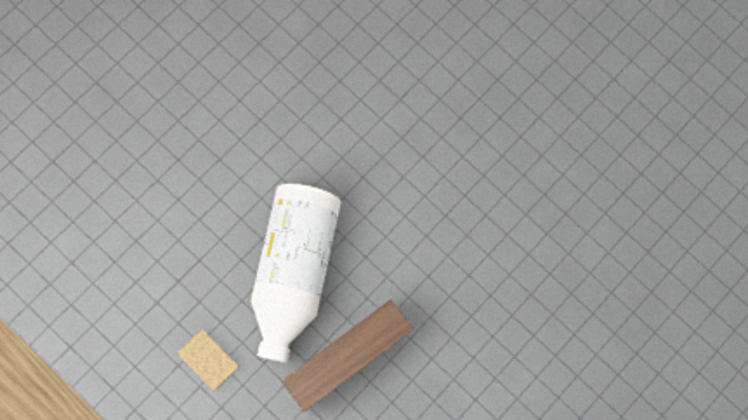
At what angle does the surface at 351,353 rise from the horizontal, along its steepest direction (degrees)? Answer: 0
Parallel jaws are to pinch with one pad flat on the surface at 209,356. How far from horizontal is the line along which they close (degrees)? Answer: 90
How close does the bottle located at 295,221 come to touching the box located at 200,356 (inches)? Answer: 1.2
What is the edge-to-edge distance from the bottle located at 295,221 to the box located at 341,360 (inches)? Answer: 0.5
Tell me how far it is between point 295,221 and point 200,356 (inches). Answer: 6.7
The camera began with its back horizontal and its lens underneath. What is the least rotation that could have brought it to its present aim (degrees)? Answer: 15
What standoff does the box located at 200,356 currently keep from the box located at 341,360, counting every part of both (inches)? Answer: 1.8
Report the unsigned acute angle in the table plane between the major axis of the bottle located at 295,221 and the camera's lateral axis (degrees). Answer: 79
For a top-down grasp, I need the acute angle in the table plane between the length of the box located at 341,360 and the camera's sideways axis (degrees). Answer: 38
